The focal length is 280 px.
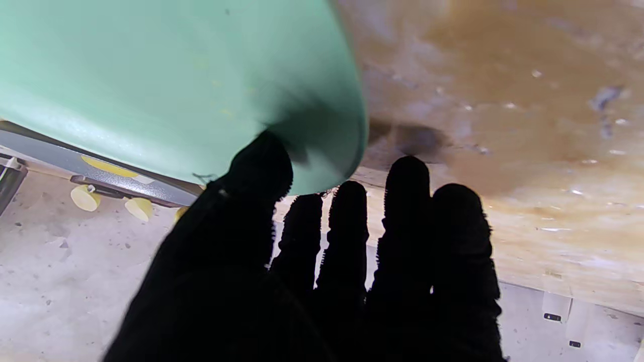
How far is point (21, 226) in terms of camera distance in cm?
42.6

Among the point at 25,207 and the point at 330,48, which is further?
the point at 25,207

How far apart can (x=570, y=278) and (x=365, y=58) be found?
376 mm

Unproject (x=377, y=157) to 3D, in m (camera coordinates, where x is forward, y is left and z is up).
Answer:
(0.119, -0.025, 0.012)

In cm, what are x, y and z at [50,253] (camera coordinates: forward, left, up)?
(42.8, 42.5, -10.7)

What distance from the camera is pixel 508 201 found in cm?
13.4

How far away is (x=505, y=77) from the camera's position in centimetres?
6.3

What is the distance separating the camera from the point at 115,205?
46.4 cm

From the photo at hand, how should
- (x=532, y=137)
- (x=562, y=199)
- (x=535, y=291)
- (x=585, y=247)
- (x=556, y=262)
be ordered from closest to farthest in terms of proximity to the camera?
(x=532, y=137), (x=562, y=199), (x=585, y=247), (x=556, y=262), (x=535, y=291)

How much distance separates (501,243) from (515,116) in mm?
178

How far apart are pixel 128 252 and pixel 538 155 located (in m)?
0.55

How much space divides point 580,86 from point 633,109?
1.5 cm

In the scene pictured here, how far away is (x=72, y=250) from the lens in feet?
1.43

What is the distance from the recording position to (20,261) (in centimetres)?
41.5

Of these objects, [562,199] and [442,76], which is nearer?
[442,76]

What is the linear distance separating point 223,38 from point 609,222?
0.18 meters

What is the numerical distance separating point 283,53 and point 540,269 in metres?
0.34

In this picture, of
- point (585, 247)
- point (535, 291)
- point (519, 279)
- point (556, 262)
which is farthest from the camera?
point (535, 291)

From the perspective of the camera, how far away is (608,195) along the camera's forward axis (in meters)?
0.10

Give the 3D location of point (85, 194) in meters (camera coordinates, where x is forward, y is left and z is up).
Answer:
(0.454, 0.389, -0.015)

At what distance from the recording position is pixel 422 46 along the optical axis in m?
0.06

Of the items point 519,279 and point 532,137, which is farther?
point 519,279

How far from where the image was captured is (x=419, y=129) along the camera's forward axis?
0.306 ft
